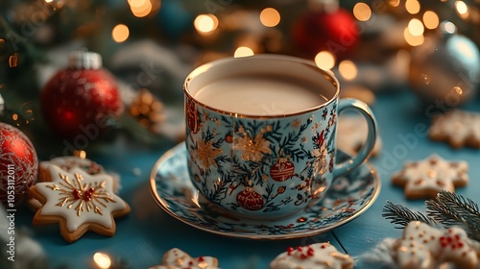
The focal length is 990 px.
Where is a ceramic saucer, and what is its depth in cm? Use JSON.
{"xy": [292, 226], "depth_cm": 64.9}
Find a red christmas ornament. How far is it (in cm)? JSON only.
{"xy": [81, 98], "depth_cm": 72.7}
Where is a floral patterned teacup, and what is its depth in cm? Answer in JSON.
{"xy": [266, 134], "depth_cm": 62.2}
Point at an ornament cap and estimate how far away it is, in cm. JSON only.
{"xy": [84, 60], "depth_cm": 73.3}
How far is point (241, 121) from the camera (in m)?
0.62
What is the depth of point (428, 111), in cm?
80.2
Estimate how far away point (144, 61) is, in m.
0.83
